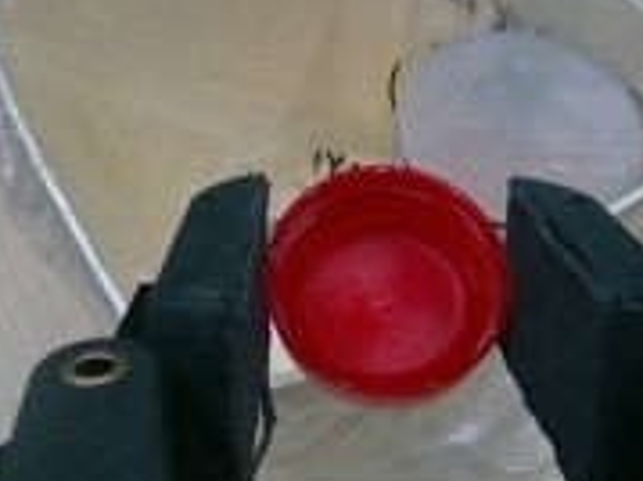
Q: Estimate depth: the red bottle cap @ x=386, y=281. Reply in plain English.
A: The depth of the red bottle cap @ x=386, y=281 is 3.9 in.
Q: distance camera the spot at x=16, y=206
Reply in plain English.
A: From where the picture was taken, the spot at x=16, y=206 is about 7.0 in away.
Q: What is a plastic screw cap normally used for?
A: It is used to close a bottle or jar so the contents don't spill.
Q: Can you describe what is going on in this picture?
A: A gripper with two dark jaws is holding a round red plastic cap, with its hollow side facing the camera. Behind it are clear plastic, a pale tan surface and a whitish, rounded translucent object with some dark markings nearby.
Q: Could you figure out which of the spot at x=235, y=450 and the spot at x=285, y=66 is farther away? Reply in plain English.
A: When the spot at x=235, y=450 and the spot at x=285, y=66 are compared by camera distance, the farther is the spot at x=285, y=66.
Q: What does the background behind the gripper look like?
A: It is a pale tan surface with clear, shiny plastic around it.
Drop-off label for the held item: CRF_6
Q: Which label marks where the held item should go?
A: The held item should go to CRF_6.
